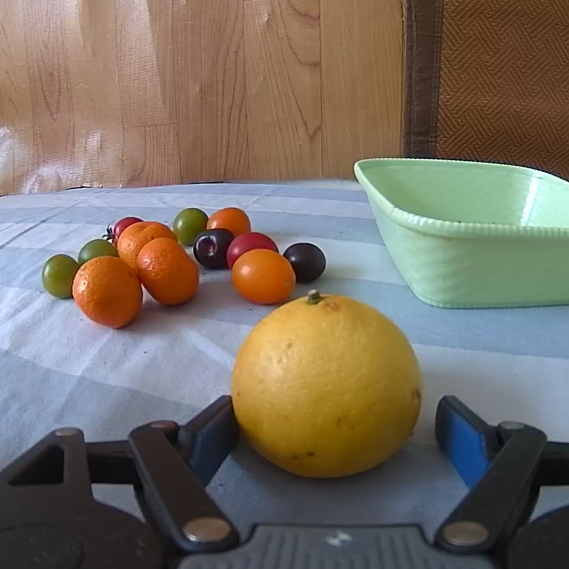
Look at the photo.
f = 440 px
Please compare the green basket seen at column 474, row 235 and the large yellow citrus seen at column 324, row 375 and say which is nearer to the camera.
large yellow citrus
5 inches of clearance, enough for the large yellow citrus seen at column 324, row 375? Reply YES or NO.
YES.
